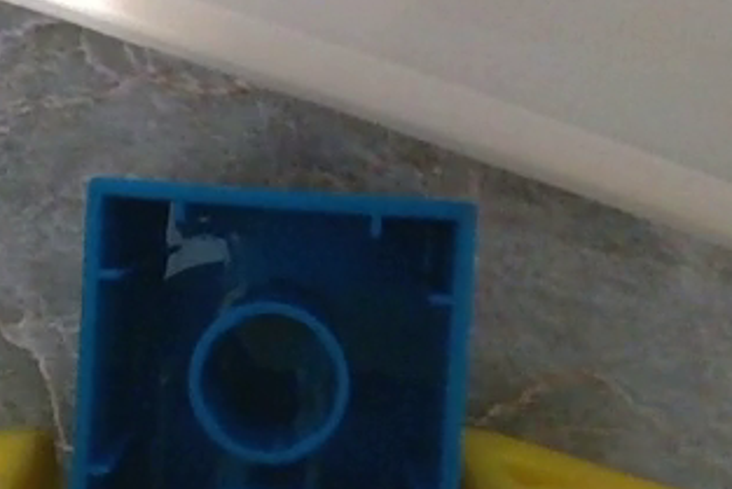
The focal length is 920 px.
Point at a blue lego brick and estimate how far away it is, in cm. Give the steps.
Location: (270, 398)
Opposite edges: (76, 437), (456, 460)
Size in the image = sqrt((456 - 76)^2 + (460 - 437)^2) = 381 px
True size: about 3.1 cm
Distance = focal length * true size / size in the image = 920 * 3.1 / 381 = 7.5 cm
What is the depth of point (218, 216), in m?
0.085
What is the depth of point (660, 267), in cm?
9.4
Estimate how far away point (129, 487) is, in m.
0.081
